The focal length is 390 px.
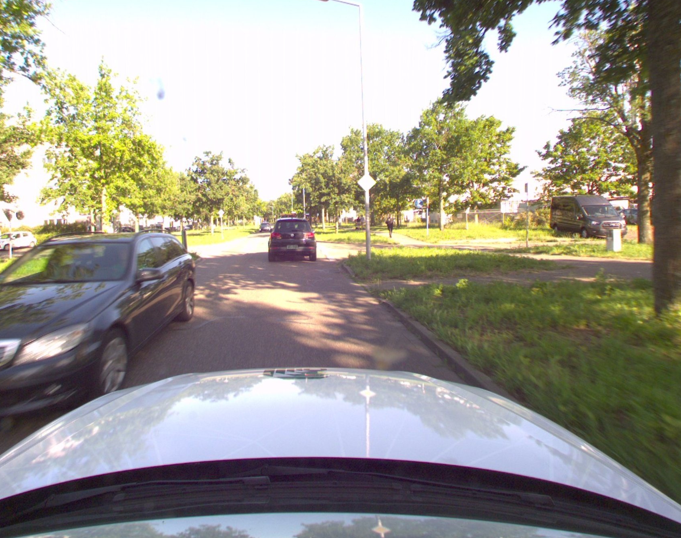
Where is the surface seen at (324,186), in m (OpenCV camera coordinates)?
(-1.58, -7.14, 33.93)

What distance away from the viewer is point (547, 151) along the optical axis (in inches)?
1314

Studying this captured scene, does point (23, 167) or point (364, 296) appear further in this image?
point (23, 167)

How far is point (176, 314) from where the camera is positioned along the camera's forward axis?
6166mm

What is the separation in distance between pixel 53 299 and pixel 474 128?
2973cm

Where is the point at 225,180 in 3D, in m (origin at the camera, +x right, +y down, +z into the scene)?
(-12.73, -9.46, 40.85)

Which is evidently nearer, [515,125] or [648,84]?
[648,84]

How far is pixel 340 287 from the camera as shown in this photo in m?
9.20

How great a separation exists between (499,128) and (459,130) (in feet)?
32.7

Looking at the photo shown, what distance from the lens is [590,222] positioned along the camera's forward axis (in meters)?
25.5

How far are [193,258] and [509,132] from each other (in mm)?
34938

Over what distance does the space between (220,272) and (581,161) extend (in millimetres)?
30854

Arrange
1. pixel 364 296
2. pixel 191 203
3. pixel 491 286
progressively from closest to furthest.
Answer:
pixel 491 286 < pixel 364 296 < pixel 191 203

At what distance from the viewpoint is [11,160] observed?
16.6m

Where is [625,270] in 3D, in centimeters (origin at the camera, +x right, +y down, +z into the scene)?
(625, -5, 975)

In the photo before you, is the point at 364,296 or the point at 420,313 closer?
the point at 420,313

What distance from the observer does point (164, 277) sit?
475cm

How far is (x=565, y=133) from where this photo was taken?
54.0 feet

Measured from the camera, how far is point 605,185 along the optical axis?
3077 centimetres

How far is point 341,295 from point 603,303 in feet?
13.8

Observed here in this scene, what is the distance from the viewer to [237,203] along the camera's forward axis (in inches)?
2002

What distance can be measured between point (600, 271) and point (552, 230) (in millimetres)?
21926

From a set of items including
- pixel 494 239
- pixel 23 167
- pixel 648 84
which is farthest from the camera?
pixel 494 239
